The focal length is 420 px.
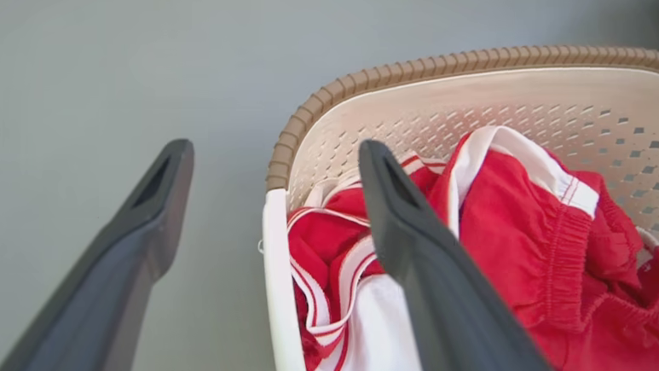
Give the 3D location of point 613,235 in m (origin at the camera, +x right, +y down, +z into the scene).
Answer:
(0.159, 0.027, 0.263)

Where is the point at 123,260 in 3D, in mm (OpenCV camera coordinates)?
(-38, 14, 73)

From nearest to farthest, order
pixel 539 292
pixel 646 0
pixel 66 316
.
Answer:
pixel 66 316 < pixel 539 292 < pixel 646 0

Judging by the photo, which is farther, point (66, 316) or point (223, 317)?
point (223, 317)

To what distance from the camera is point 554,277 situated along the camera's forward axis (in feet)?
0.773

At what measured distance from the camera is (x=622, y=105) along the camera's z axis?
0.283 m

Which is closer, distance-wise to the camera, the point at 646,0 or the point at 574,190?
the point at 574,190

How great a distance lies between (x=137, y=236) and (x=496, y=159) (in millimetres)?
222

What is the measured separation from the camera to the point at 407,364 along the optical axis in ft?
0.843

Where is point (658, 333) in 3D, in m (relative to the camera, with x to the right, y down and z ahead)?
(0.190, 0.085, 0.277)

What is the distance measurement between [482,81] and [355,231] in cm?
11.8

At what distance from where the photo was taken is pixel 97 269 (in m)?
0.070

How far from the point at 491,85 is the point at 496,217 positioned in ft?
0.243

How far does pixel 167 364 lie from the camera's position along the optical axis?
0.900ft

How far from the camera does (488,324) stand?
0.069 m

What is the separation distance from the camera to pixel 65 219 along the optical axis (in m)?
0.280

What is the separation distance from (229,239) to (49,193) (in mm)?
140

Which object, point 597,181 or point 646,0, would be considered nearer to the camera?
point 597,181

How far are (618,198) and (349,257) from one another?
192 mm

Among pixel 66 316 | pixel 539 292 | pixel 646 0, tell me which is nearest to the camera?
pixel 66 316

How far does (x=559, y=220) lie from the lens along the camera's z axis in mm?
242

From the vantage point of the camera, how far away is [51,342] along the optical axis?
0.194ft
